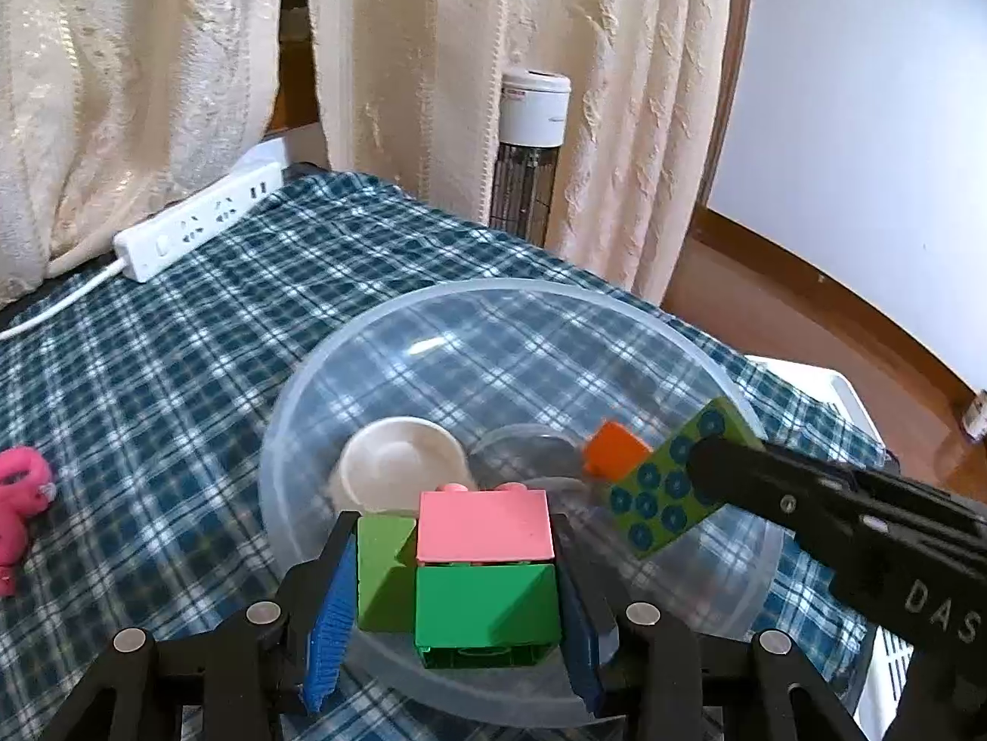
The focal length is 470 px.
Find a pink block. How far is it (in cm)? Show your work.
Pixel: (476, 525)
Endpoints: (417, 527), (549, 525)
Span in the image = √((549 - 417)² + (527 - 525)²) = 132 px
True span ≈ 3.1 cm
Depth = focal length × true span / span in the image = 470 × 3.1 / 132 = 11.0 cm
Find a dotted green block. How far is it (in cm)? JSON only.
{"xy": [657, 502], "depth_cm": 14.9}
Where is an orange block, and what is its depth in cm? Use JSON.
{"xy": [614, 451], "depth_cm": 19.2}
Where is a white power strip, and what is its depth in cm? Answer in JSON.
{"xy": [156, 243], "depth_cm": 32.2}
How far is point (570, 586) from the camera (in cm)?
8.9
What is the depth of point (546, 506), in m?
0.110
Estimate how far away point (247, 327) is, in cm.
28.0
